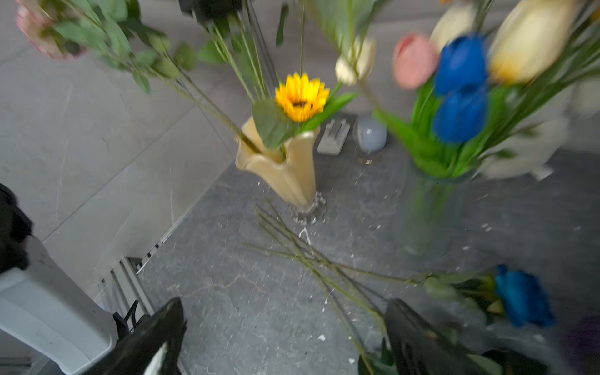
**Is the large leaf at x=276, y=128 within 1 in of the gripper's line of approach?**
No

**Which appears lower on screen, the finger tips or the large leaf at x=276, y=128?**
The finger tips

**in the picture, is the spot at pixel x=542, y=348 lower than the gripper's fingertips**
Yes

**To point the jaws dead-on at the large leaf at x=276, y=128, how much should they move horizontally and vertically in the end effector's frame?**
Left 0.8 in / up 1.2 in

